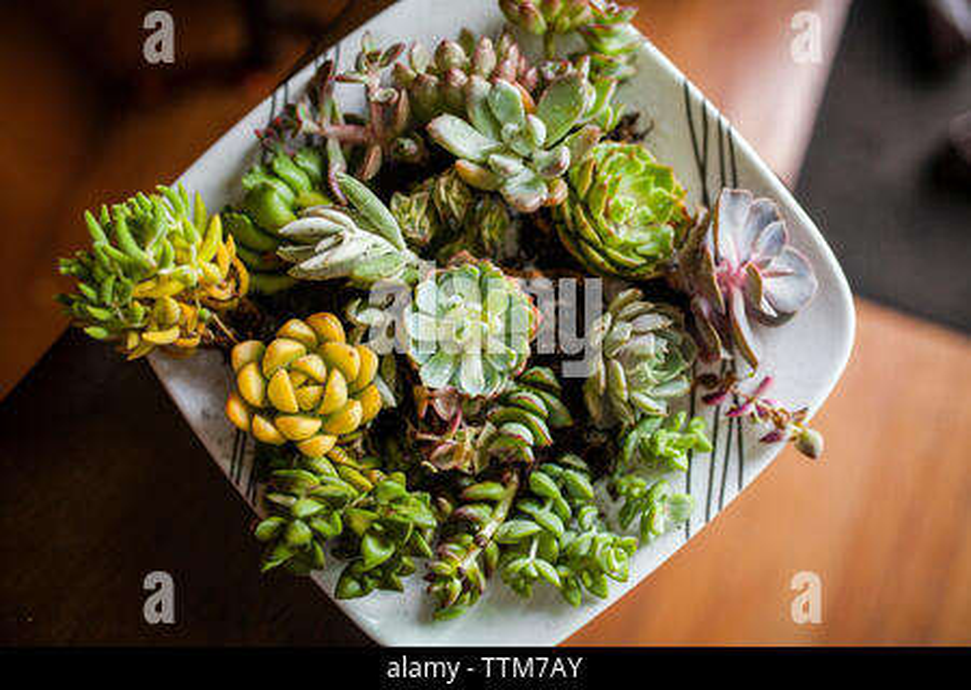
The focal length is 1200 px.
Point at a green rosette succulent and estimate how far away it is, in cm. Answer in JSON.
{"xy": [154, 274], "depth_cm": 38.9}
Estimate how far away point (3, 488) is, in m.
0.499
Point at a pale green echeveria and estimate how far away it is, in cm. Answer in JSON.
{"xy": [518, 139], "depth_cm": 40.9}
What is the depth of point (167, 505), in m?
0.503
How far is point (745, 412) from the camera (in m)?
0.437
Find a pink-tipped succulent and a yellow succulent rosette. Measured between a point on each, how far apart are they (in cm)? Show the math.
Pink-tipped succulent: at (741, 274), depth ≈ 41.4 cm
Yellow succulent rosette: at (305, 387), depth ≈ 39.6 cm
Offset across the image ≈ 15.2 cm
Depth offset = 41.4 − 39.6 = 1.8 cm
Total distance = √(offset across the image² + depth offset²) = √(15.2² + 1.8²) = 15.3 cm
